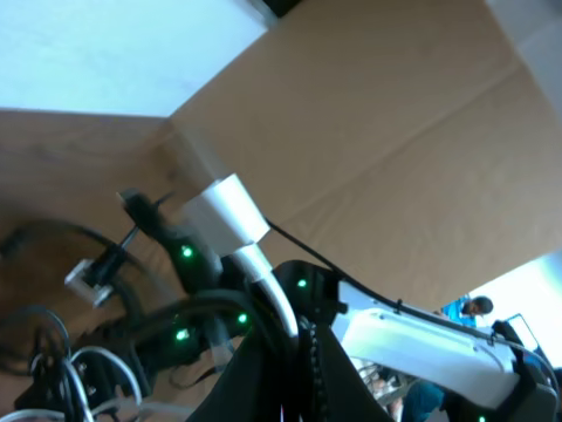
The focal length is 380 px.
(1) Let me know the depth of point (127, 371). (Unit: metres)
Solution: Roughly 0.322 metres.
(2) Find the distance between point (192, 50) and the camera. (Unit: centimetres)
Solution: Approximately 80.4 centimetres.
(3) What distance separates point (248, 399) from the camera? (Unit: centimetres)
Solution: About 6.1 centimetres.
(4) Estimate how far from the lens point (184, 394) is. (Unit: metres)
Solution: 0.584 metres from the camera.
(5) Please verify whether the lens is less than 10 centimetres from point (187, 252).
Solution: No
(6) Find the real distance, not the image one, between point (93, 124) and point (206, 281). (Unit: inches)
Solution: Just about 22.5 inches.
